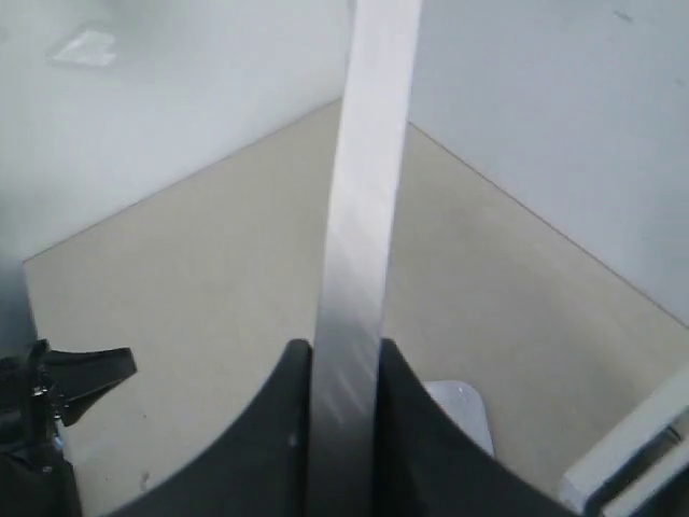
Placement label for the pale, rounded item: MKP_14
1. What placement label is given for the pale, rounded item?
The placement label given is MKP_14.
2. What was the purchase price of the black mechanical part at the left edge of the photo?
The photo cannot show that.
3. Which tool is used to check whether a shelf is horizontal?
A spirit level
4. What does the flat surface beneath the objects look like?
It is a plain, beige surface bordered by pale, upright sides.
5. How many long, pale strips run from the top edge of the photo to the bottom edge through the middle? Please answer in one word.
One
6. Compute the depth of the spot at (557, 172) in camera coordinates. Measure in m.
Roughly 0.690 m.
